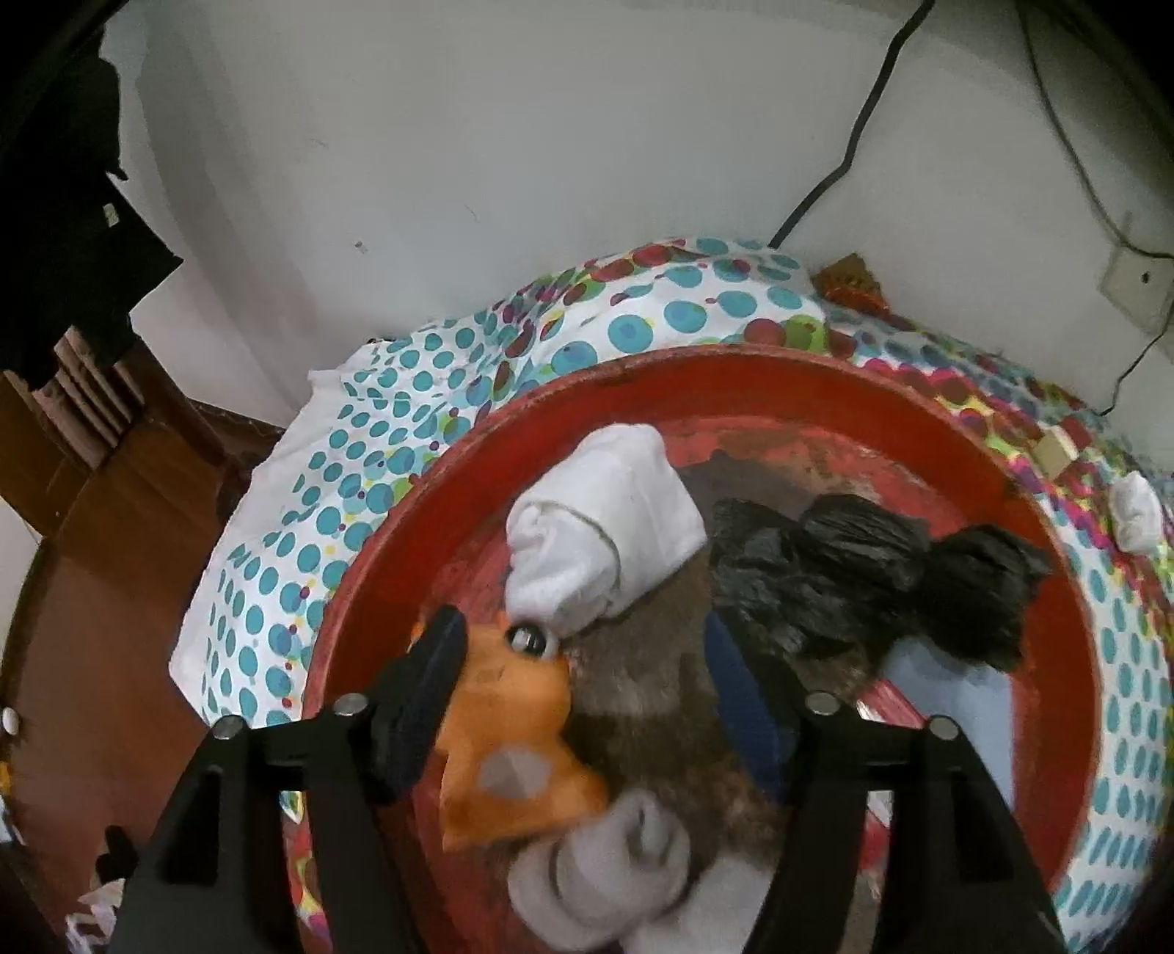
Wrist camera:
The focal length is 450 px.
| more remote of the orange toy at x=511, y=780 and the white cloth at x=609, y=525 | the white cloth |
